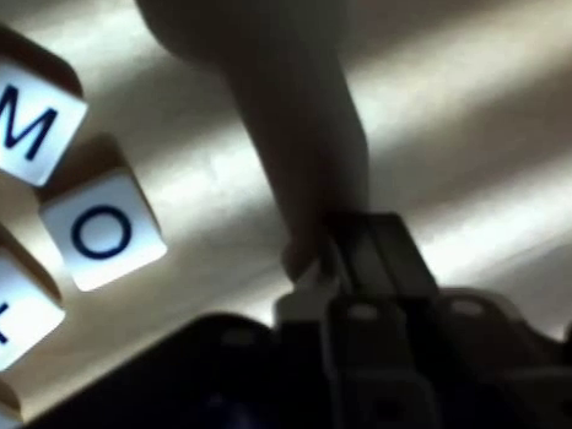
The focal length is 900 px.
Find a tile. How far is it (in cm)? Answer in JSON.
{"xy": [98, 220], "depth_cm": 16.9}
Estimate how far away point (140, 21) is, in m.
0.164
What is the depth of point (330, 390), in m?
0.103
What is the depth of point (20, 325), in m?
0.172
